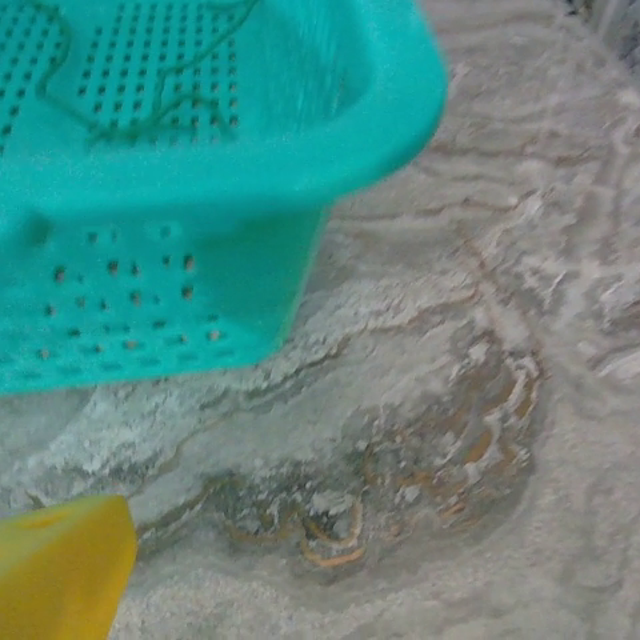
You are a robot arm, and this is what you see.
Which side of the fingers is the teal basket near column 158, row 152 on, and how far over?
left by 32 millimeters
